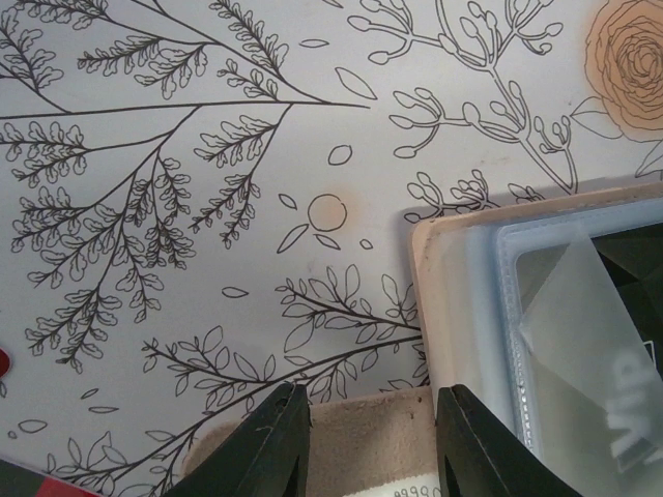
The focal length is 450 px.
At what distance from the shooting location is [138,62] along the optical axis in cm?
10.0

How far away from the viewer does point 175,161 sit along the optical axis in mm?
101

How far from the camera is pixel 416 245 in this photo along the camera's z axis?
4.21 inches

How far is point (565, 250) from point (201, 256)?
0.270 ft

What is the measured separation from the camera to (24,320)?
0.10 meters

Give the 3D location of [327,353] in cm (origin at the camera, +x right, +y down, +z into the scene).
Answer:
(-0.1, 2.5, 10.6)

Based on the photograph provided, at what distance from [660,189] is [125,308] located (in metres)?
0.14

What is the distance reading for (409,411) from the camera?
10.8cm

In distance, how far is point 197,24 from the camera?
3.98 inches

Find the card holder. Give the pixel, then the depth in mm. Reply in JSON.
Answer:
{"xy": [443, 311], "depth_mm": 104}

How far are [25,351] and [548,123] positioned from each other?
0.433 feet

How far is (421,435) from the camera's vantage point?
108 millimetres

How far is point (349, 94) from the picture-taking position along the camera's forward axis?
0.345 ft

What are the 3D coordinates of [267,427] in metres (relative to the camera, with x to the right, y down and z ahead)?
(-0.010, 0.029, 0.073)

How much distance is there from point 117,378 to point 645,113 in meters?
0.15
